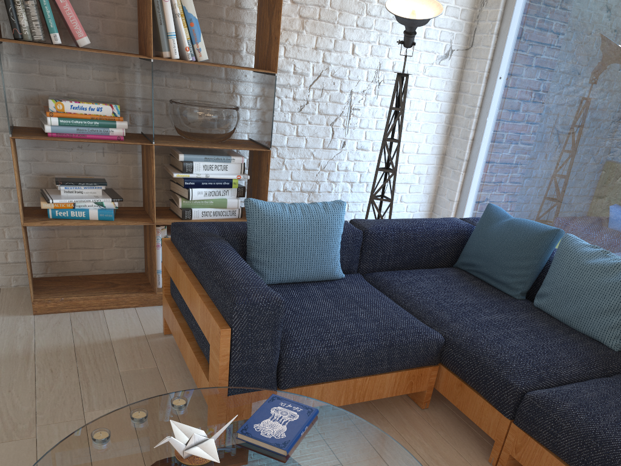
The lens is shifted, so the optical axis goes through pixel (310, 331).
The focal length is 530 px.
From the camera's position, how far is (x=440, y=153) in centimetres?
403

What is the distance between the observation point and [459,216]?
4023mm

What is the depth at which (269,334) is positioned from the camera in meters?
1.91

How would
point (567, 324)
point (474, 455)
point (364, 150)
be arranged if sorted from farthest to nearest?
point (364, 150), point (567, 324), point (474, 455)

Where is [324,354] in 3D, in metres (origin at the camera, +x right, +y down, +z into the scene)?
(0.05, 0.09, 2.09)

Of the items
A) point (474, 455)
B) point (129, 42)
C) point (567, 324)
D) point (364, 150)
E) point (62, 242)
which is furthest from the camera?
point (364, 150)

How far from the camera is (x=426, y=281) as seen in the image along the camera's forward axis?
2.85m

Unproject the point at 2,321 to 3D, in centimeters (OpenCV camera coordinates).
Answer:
(-163, -5, 279)

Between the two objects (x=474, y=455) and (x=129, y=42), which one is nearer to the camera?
(x=474, y=455)

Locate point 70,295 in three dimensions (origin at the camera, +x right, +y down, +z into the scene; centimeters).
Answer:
(-135, -21, 298)

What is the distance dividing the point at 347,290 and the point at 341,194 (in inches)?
57.4

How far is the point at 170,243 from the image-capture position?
2592mm

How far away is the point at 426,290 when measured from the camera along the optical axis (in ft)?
8.95

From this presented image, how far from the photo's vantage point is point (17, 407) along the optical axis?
217 cm

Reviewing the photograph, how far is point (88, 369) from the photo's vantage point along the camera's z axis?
2.48m

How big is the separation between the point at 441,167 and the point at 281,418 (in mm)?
3140

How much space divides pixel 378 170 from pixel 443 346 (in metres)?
1.59

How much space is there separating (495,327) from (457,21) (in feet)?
7.96

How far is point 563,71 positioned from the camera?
3184mm

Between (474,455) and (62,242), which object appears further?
(62,242)

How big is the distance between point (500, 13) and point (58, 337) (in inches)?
133

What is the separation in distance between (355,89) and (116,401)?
2548mm

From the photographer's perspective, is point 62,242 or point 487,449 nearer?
point 487,449
